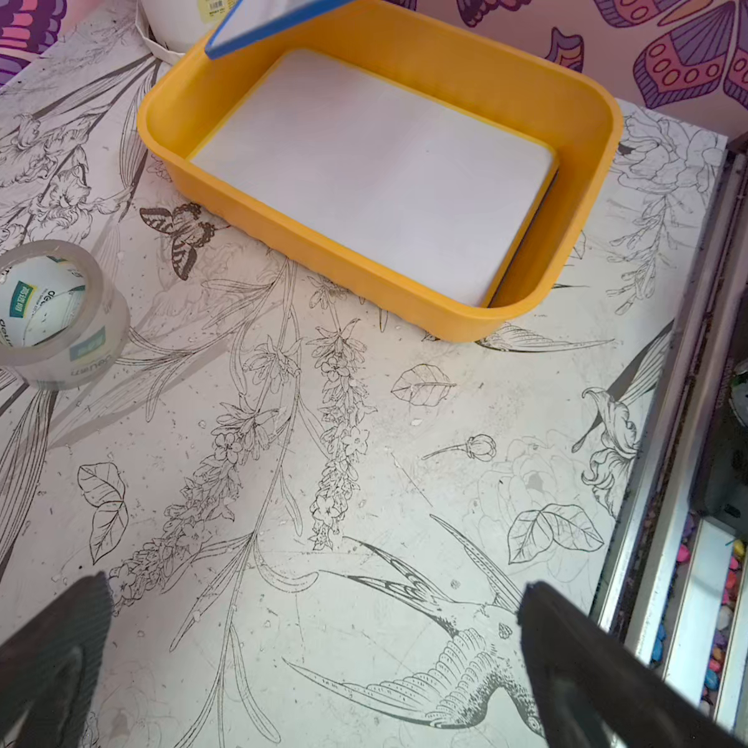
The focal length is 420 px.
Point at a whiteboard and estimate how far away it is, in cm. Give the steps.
Location: (386, 169)
Opposite edges: (245, 98), (521, 233)
Size in the image = sqrt((521 - 245)^2 + (233 - 98)^2) = 307 px
Real size ≈ 29.2 cm
Depth = focal length * real size / size in the image = 420 * 29.2 / 307 = 39.9 cm
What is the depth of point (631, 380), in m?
0.328
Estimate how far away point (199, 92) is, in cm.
38.7
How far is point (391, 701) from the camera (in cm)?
25.8
